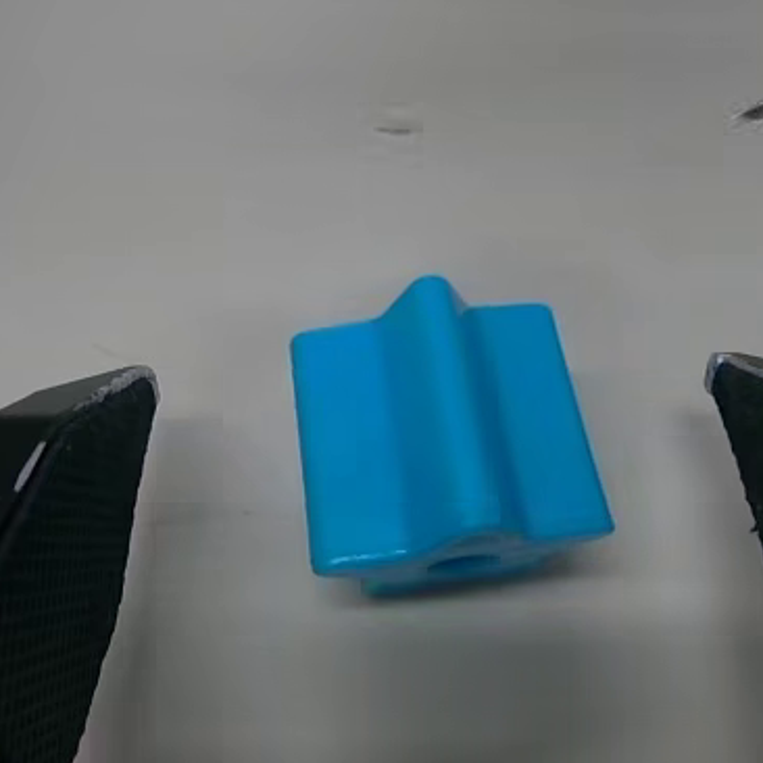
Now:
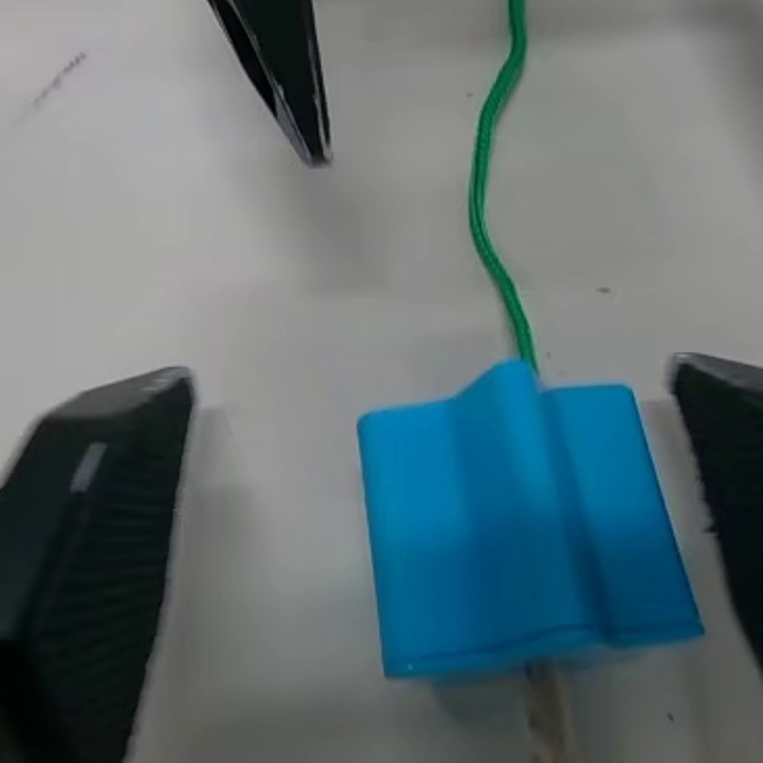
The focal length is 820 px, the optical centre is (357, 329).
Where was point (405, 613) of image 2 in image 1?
moved
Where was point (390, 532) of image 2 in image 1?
moved
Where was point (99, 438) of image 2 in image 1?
on the gripper
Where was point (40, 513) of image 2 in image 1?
on the gripper
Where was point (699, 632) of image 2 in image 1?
moved
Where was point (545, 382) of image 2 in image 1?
moved
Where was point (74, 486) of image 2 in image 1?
on the gripper
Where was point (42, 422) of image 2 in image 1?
on the gripper
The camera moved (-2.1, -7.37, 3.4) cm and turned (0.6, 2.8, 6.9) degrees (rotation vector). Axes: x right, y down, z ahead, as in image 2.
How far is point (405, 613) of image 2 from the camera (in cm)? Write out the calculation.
In image 1: it moved, so can't triangulate
Depth by eye ~ 8.6 cm
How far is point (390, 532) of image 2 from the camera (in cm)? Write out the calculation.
In image 1: it moved, so can't triangulate
Depth by eye ~ 9.1 cm
